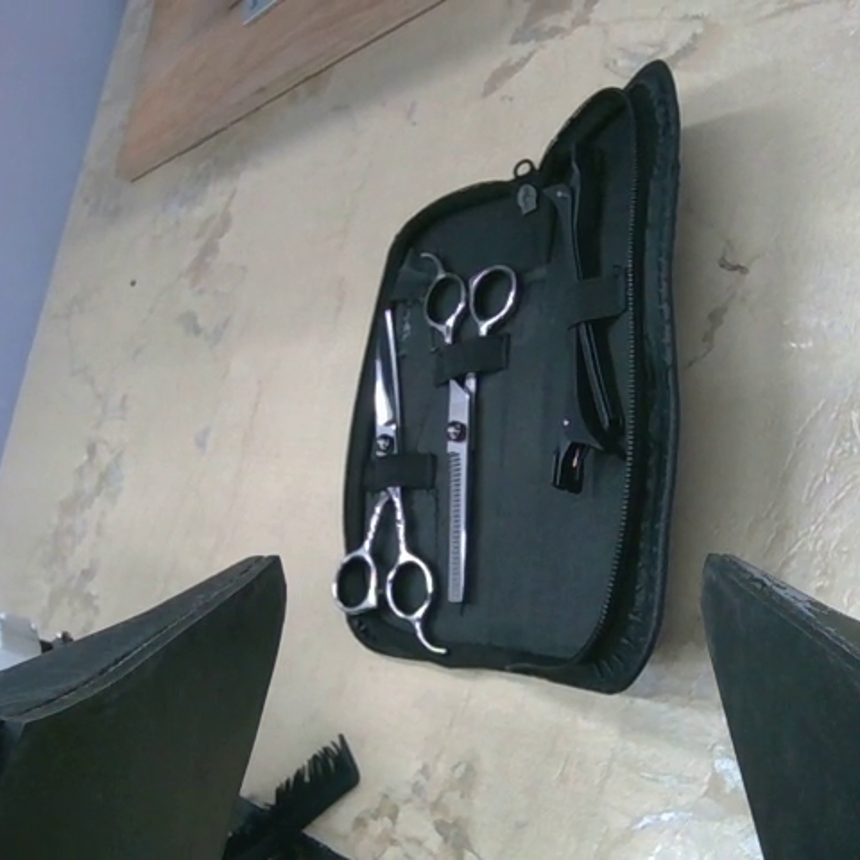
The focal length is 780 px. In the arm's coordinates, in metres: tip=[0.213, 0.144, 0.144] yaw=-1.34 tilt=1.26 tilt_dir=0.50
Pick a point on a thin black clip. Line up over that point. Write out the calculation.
Thin black clip: at (590, 359)
Spot straight below the gripper: (762, 633)
Gap right in the image ≈ -0.032 m
Gap up in the image ≈ 0.089 m
Image right, in the arm's axes = (cos(yaw), sin(yaw)) = (cos(-1.34), sin(-1.34)) = (0.229, -0.973)
Image up, in the arm's axes = (-sin(yaw), cos(yaw)) = (0.973, 0.229)
Move = gap right · image right + gap up · image up = -0.032 · (0.229, -0.973) + 0.089 · (0.973, 0.229) = (0.079, 0.052) m
New position = tip + move = (0.213, 0.144) + (0.079, 0.052) = (0.292, 0.196) m
Length of the move = √(0.079² + 0.052²) = 0.095 m
Already lined up (within 0.02 m)? 0.095 ≥ 0.02, so no
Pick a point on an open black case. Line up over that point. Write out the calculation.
Open black case: at (658, 269)
Spot straight below the gripper: (762, 633)
Gap right in the image ≈ 0.003 m
Gap up in the image ≈ 0.103 m
Image right, in the arm's axes = (cos(yaw), sin(yaw)) = (cos(-1.34), sin(-1.34)) = (0.229, -0.973)
Image up, in the arm's axes = (-sin(yaw), cos(yaw)) = (0.973, 0.229)
Move = gap right · image right + gap up · image up = 0.003 · (0.229, -0.973) + 0.103 · (0.973, 0.229) = (0.101, 0.021) m
New position = tip + move = (0.213, 0.144) + (0.101, 0.021) = (0.314, 0.165) m
Length of the move = √(0.101² + 0.021²) = 0.103 m
Already lined up (within 0.02 m)? 0.103 ≥ 0.02, so no
